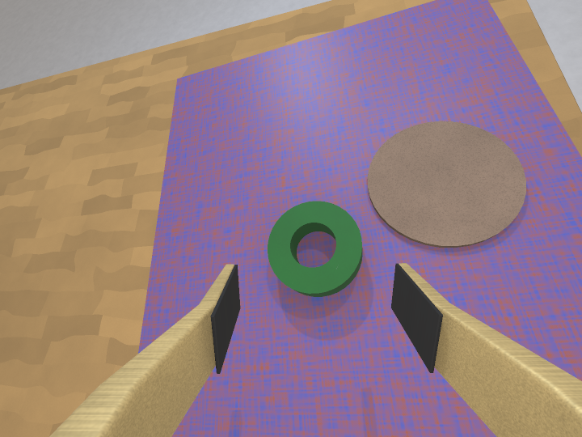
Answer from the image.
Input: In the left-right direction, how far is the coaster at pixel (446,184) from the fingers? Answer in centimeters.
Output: right 9.9 centimeters
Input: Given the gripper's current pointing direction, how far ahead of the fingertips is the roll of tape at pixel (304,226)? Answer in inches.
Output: 3.1 inches
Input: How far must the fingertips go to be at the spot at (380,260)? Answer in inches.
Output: 3.4 inches
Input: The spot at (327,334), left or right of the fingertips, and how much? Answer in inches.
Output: right 0.5 inches
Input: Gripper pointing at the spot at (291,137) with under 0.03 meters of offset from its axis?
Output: no
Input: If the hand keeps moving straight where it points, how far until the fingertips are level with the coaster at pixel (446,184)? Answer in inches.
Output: 3.4 inches
